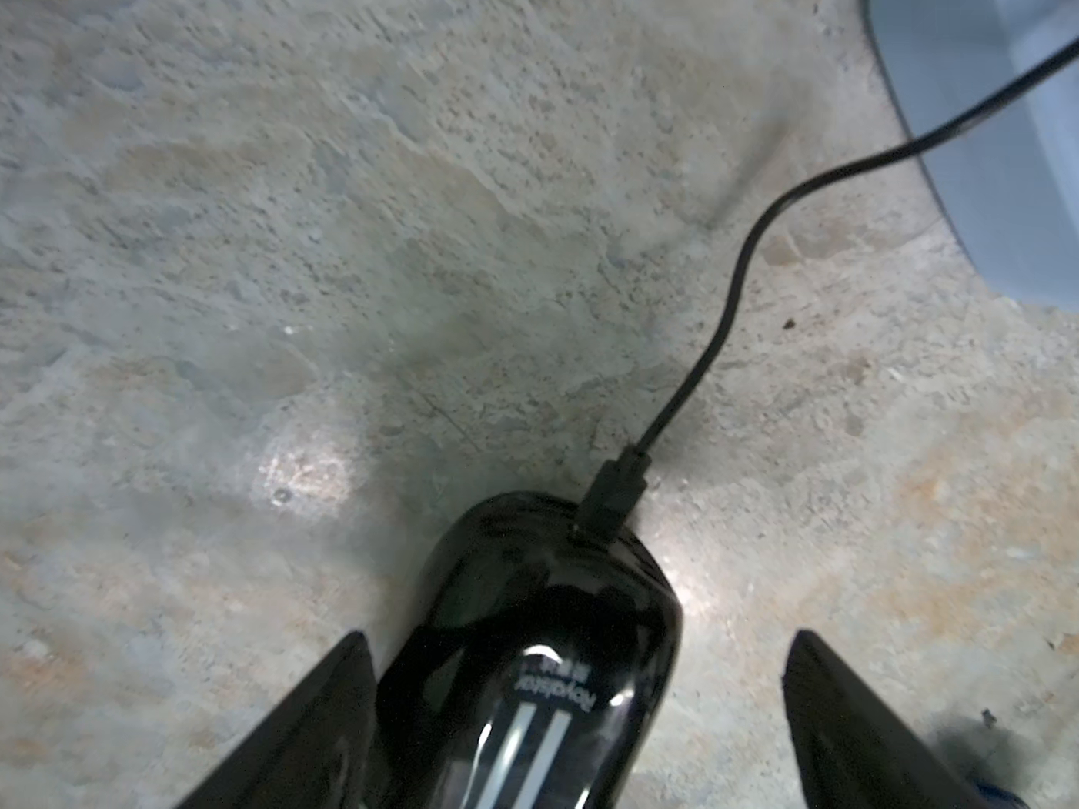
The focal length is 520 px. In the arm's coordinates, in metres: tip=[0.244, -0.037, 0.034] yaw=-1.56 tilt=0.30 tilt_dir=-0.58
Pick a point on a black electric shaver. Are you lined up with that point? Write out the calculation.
Black electric shaver: pixel (547, 654)
Where the gripper would land: (581, 651)
Error right in the image: about -0.007 m
Error up in the image: about 0.007 m
Image right, in the arm's axes = (cos(yaw), sin(yaw)) = (cos(-1.56), sin(-1.56)) = (0.011, -1.000)
Image up, in the arm's axes = (-sin(yaw), cos(yaw)) = (1.000, 0.011)
Move = error right * image right + error up * image up = -0.007 * (0.011, -1.000) + 0.007 * (1.000, 0.011) = (0.007, 0.007) m
New position = tip + move = (0.244, -0.037) + (0.007, 0.007) = (0.251, -0.030) m
Distance to move = sqrt(0.007^2 + 0.007^2) = 0.010 m
Lined up (within 0.02 m)? 0.010 < 0.02, so yes
